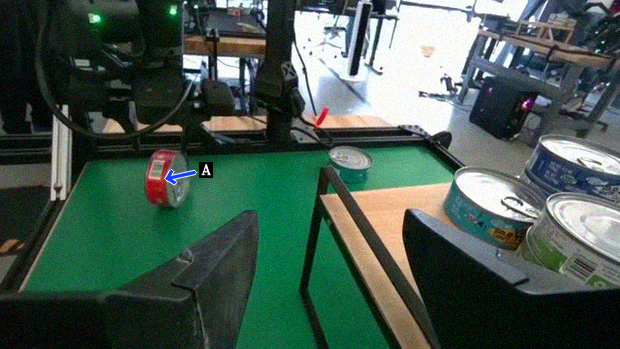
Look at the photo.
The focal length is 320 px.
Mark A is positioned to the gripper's left.
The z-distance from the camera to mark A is 0.436m.
